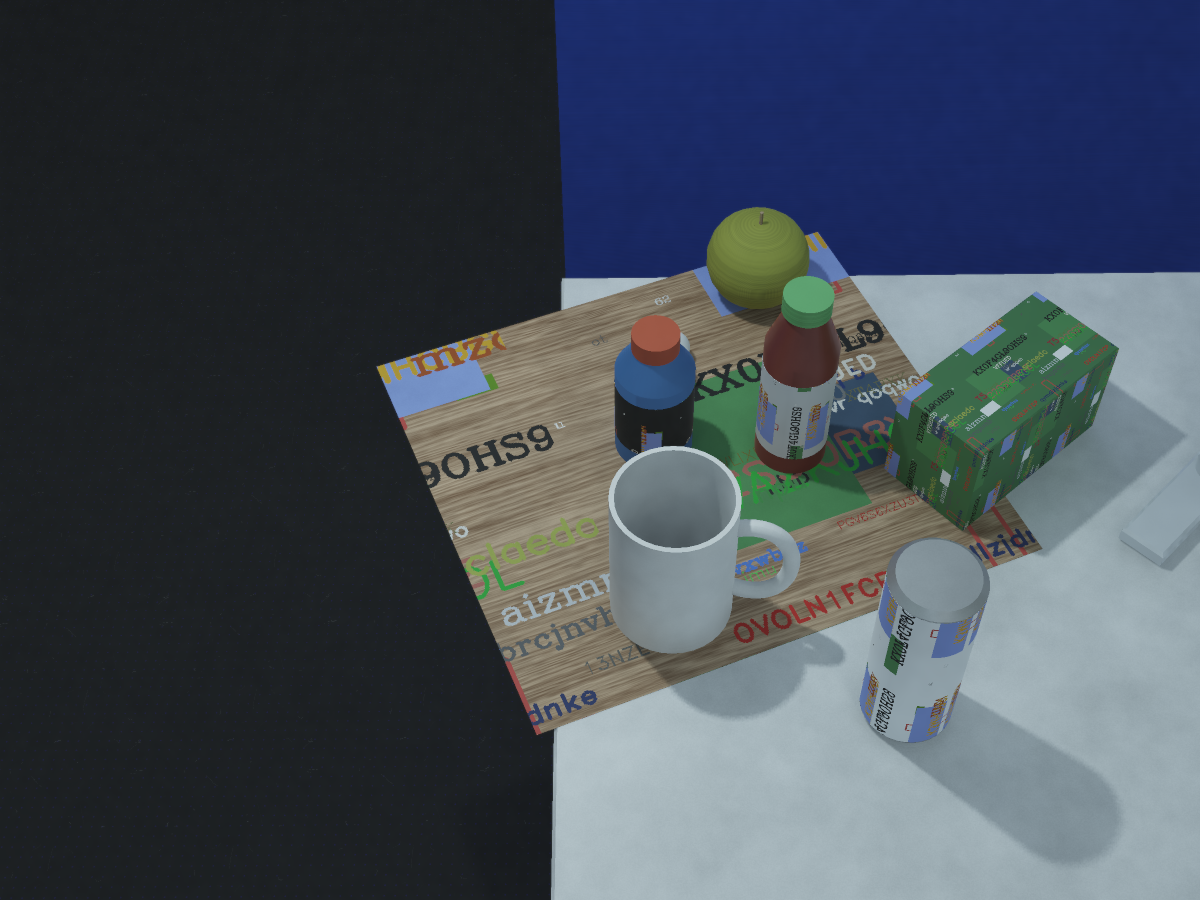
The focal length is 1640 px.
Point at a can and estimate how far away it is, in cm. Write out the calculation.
Location: (922, 638)
Edges: (874, 625), (969, 654)
Size in pixels = √((969 − 874)² + (654 − 625)²) = 99 px
True size ≈ 5.1 cm
Depth = focal length × true size ÷ size in pixels = 1640 × 5.1 ÷ 99 = 84.5 cm
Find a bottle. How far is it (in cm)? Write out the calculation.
Location: (798, 378)
Edges: (761, 369), (835, 380)
Size in pixels = √((835 − 761)² + (380 − 369)²) = 75 px
True size ≈ 4.5 cm
Depth = focal length × true size ÷ size in pixels = 1640 × 4.5 ÷ 75 = 98.4 cm
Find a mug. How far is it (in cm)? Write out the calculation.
Location: (687, 579)
Edges: (610, 592), (740, 501)
Size in pixels = √((740 − 610)² + (592 − 501)²) = 159 px
True size ≈ 9.6 cm
Depth = focal length × true size ÷ size in pixels = 1640 × 9.6 ÷ 159 = 99.0 cm
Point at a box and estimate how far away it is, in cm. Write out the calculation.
Location: (998, 409)
Edges: (904, 483), (1092, 331)
Size in pixels = √((1092 − 904)² + (483 − 331)²) = 242 px
True size ≈ 15.0 cm
Depth = focal length × true size ÷ size in pixels = 1640 × 15.0 ÷ 242 = 101.7 cm
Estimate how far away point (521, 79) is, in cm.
231.9
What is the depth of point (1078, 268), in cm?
161.3
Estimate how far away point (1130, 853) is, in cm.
88.9
